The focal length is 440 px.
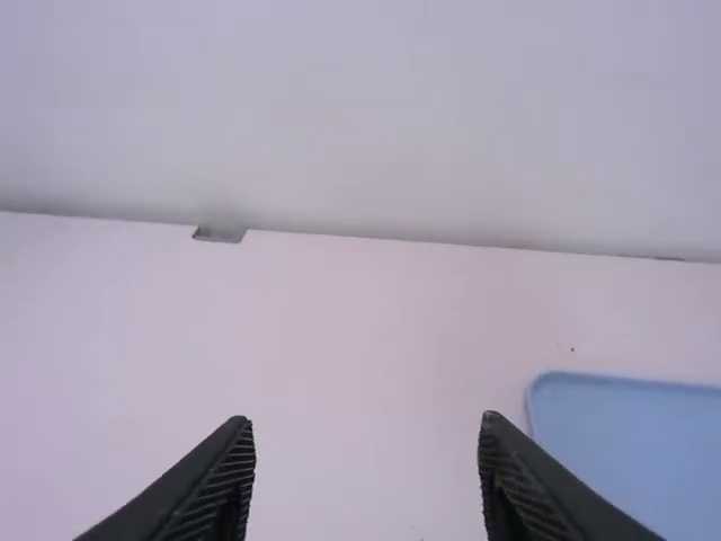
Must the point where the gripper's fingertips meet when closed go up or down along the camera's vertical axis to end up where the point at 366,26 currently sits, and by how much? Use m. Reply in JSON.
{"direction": "up", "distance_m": 0.280}

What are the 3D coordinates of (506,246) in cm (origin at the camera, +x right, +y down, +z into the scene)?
(19.0, -3.9, 58.1)

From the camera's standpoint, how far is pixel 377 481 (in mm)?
331

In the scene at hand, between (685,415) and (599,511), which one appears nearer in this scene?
(599,511)

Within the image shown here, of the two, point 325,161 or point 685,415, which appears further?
point 325,161

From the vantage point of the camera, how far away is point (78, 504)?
1.028ft

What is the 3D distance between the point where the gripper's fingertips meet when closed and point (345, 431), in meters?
0.283

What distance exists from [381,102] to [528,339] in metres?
0.294

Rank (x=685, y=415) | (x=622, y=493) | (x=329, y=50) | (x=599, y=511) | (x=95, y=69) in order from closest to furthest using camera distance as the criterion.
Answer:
(x=599, y=511) → (x=622, y=493) → (x=685, y=415) → (x=329, y=50) → (x=95, y=69)

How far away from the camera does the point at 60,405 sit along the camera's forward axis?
374mm

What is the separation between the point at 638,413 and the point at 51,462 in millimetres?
477

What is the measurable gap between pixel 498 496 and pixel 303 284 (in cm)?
42.1

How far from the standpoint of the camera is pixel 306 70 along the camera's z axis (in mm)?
466

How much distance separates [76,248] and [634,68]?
0.654m

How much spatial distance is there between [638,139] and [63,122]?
0.667 meters

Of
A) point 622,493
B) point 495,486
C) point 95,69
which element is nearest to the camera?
point 495,486

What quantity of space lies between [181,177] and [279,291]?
0.708ft

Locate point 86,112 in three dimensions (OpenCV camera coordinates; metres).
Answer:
(-0.329, -0.195, 0.522)

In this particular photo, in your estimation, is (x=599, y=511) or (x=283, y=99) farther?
(x=283, y=99)

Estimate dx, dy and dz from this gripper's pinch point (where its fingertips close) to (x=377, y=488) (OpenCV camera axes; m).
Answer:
(0.011, 0.123, 0.232)

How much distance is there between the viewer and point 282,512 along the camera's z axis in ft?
1.026

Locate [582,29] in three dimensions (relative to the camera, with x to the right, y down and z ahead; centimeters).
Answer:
(20.9, -23.3, 41.4)

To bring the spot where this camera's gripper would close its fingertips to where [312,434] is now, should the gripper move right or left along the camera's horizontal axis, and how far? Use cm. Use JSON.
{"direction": "left", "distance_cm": 4.1}

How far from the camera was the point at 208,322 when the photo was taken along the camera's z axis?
0.450 metres

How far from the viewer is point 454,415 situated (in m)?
0.374

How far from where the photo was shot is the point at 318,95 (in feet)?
1.581

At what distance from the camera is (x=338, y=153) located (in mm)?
524
